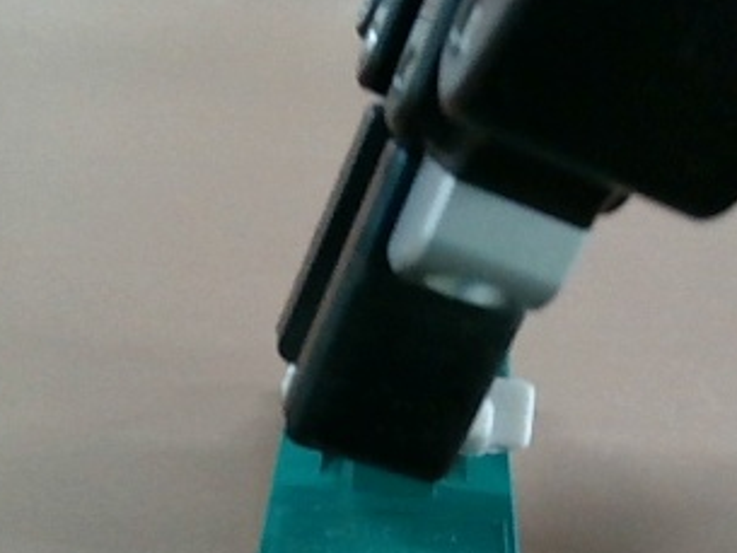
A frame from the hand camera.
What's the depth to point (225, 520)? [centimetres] 19.3 centimeters.
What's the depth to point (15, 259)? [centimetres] 27.1 centimeters.
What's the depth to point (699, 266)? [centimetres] 30.6 centimeters.
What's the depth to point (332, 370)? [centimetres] 12.9 centimeters.
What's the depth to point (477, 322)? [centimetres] 12.4 centimeters.
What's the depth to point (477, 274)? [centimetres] 11.4 centimeters.
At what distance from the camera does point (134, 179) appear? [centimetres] 32.0 centimeters.
